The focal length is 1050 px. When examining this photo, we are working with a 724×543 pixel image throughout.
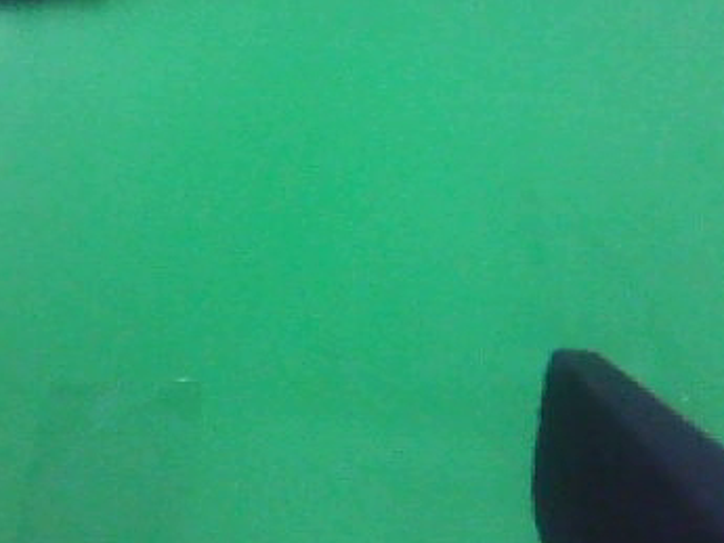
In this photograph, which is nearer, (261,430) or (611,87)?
(261,430)

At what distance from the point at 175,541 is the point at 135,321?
8.8 cm

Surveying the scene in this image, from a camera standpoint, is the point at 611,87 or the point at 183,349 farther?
the point at 611,87

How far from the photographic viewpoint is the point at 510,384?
411mm

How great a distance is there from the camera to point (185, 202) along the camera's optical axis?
0.446 meters

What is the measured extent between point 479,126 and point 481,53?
4.8 cm

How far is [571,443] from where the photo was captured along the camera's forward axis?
12.0 cm

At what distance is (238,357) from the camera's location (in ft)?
1.338

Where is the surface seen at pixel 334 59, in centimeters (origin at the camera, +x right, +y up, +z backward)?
(-1.3, 10.2, -50.2)

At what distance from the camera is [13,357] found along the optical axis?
0.400 m

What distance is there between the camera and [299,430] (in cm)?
39.3

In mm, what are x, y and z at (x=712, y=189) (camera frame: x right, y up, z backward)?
(150, 36, -471)

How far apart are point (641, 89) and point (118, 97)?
9.65 inches

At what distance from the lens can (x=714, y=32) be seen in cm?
52.8

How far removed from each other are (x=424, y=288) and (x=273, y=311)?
0.062 meters

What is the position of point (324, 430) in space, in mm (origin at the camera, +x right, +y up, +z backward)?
(-14, -58, -394)

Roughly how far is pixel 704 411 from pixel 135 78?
28.1 cm

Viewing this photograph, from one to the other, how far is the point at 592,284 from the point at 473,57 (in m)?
0.133

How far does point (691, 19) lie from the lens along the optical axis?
0.532 metres

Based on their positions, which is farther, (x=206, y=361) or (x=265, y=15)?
(x=265, y=15)

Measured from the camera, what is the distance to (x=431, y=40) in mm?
513
